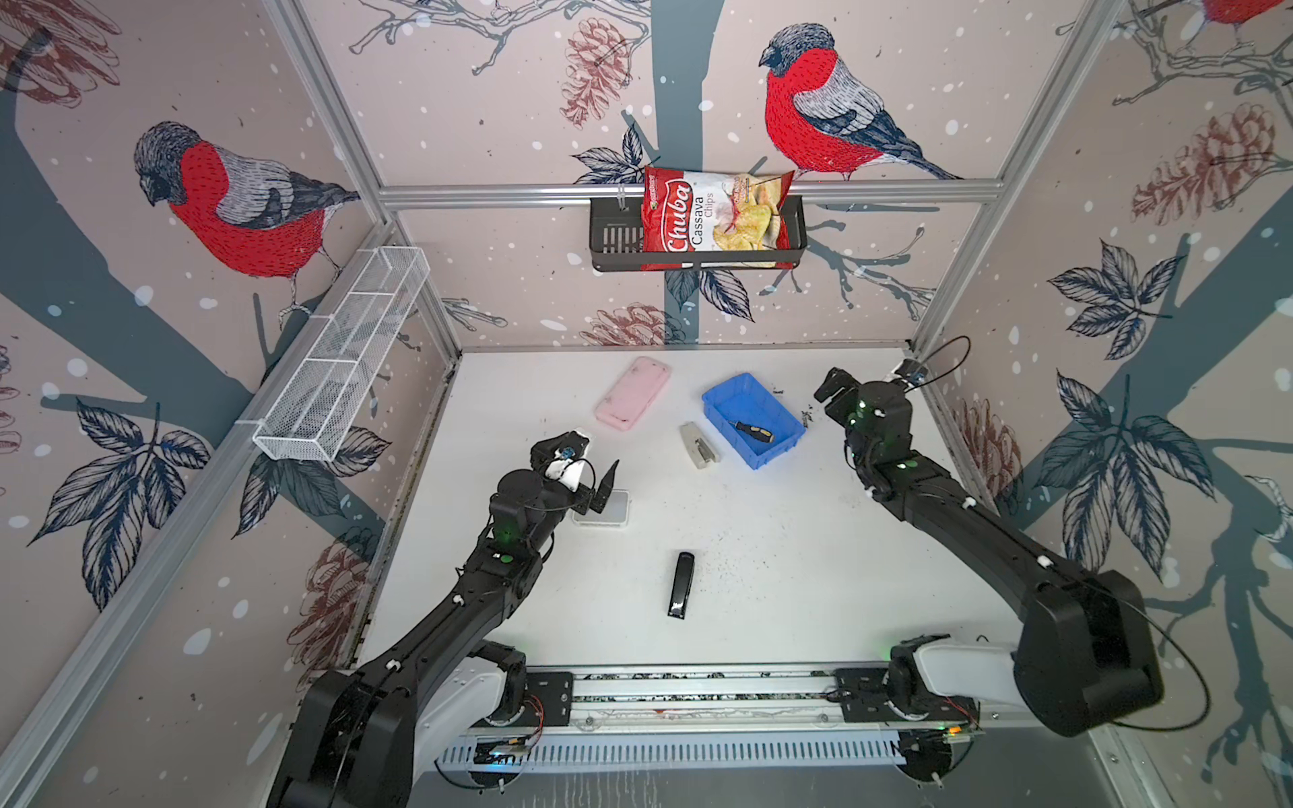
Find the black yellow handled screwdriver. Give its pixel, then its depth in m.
(763, 434), 1.036 m
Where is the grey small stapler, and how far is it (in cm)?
(701, 453), 100.2 cm
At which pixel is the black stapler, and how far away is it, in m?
(678, 604), 0.808 m
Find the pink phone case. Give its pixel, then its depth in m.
(621, 405), 1.099 m
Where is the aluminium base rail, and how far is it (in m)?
(803, 698), 0.757 m
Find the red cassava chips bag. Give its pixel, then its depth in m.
(685, 210), 0.891 m
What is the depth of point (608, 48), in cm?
79.4
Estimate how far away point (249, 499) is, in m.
0.677
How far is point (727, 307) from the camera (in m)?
1.201
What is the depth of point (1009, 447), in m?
0.958
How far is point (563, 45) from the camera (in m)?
0.788
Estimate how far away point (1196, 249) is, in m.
0.607
